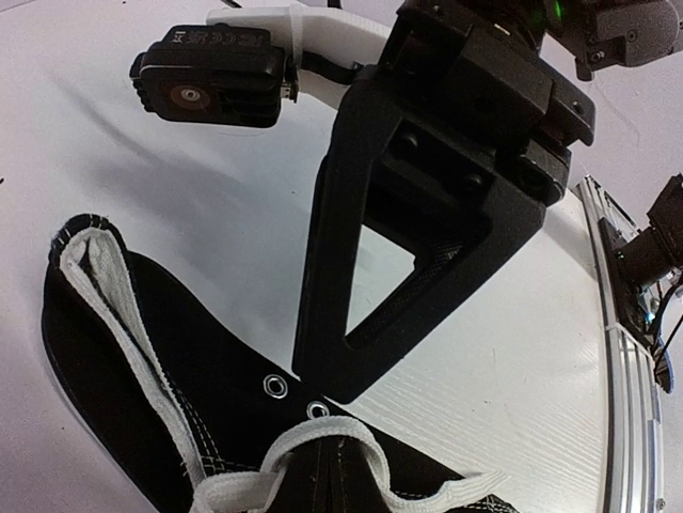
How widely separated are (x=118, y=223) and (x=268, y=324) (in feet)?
0.299

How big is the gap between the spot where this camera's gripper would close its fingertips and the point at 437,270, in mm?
54

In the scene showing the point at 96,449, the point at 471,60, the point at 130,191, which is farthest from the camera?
the point at 130,191

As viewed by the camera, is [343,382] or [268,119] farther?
[268,119]

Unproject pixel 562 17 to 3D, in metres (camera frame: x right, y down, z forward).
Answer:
(0.103, -0.103, 0.116)

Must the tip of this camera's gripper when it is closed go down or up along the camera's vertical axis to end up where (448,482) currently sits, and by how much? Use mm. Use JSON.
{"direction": "down", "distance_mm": 35}

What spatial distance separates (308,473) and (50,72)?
1.023 feet

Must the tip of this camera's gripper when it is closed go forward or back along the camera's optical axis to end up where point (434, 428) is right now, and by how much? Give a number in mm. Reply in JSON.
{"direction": "forward", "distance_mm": 73}

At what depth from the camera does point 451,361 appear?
0.196m

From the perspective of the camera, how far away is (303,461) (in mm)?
71

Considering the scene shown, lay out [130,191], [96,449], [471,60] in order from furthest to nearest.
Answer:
[130,191] → [96,449] → [471,60]

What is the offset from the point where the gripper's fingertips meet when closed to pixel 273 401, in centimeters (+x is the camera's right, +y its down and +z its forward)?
(-2.0, -0.2, 1.8)

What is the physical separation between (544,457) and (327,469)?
0.196m

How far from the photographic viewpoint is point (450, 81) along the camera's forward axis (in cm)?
8.2

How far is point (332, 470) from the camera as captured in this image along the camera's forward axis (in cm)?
6.8

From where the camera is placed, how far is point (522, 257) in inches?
11.53

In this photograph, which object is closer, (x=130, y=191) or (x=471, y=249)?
(x=471, y=249)

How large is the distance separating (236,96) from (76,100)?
172 millimetres

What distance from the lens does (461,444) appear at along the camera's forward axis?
166 mm

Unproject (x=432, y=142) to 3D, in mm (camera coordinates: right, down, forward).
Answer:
(26, -28, 90)

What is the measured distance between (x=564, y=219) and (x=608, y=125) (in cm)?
20.1

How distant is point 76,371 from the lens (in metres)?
0.092

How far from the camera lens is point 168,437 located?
0.295 feet

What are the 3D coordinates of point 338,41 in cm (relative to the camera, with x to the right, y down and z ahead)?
(0.2, -7.2, 11.2)

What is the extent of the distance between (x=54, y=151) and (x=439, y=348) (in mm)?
255

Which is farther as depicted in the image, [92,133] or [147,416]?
[92,133]

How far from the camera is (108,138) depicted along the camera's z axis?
0.616 feet
